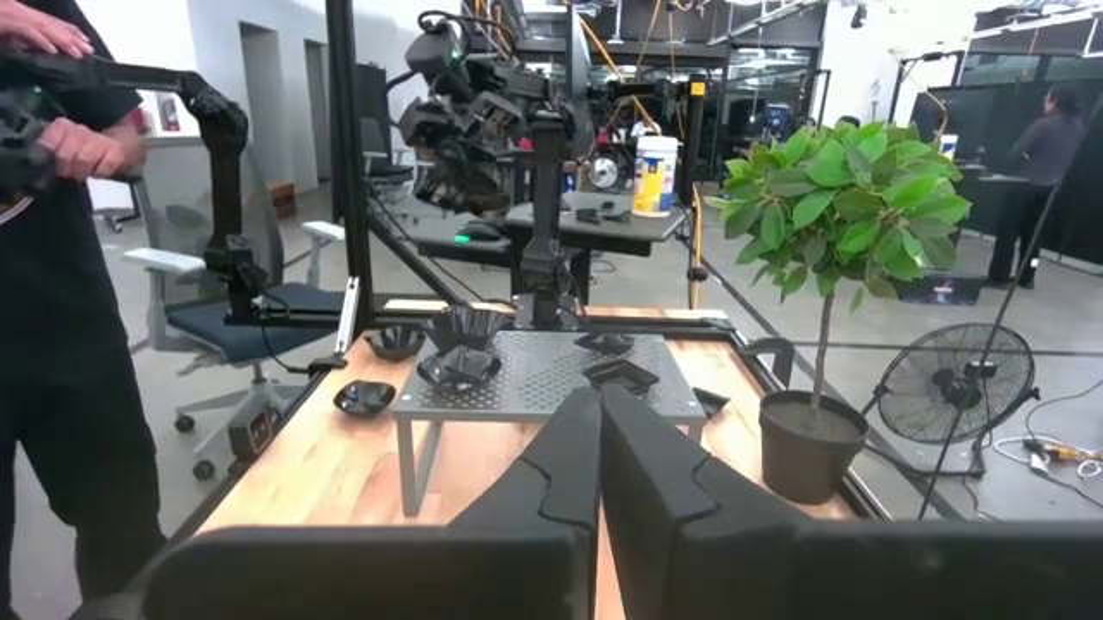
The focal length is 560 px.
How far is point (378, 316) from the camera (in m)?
1.124
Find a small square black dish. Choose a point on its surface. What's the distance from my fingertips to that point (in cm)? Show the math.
Where the fingertips would meet: at (601, 409), depth ≈ 10.9 cm
Small square black dish: at (617, 371), depth ≈ 62.8 cm
Forward = object depth - fingertip depth = 62.8 - 10.9 = 51.9 cm
Right of the fingertips ≈ 6.9 cm
Down from the fingertips ≈ 4.5 cm
Straight-line distance = √(forward² + right² + down²) = √(51.9² + 6.9² + 4.5²) = 52.5 cm
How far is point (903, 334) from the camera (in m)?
3.368
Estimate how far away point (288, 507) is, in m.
0.615
